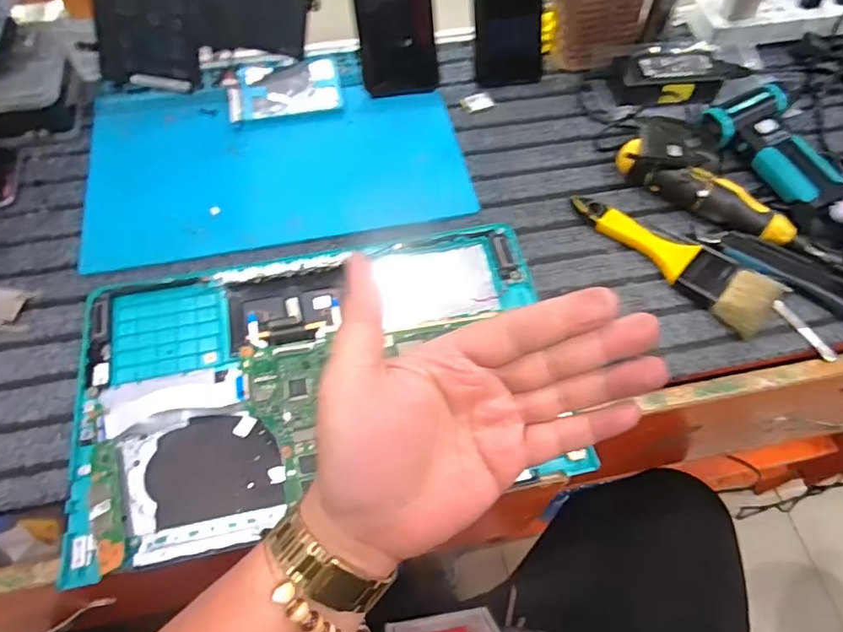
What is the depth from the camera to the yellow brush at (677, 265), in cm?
47.0
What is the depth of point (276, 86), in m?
0.560
